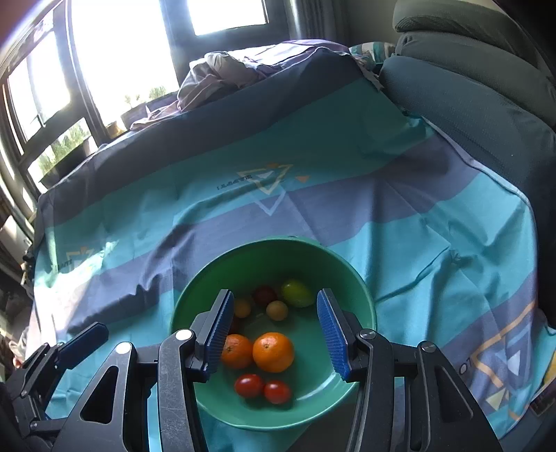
State how much farther from the camera the spot at x=418, y=96 is than the spot at x=411, y=308.
About 17 cm.
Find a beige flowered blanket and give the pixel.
This photo doesn't show any beige flowered blanket.
Where in the image do you see a striped cloth, and how far from the camera (in centimetres)?
x=399, y=215, 36 cm
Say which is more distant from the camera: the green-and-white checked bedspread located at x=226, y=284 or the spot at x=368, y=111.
I don't see a green-and-white checked bedspread.
Give me the range from the camera to the spot at x=387, y=156.
About 45 cm.
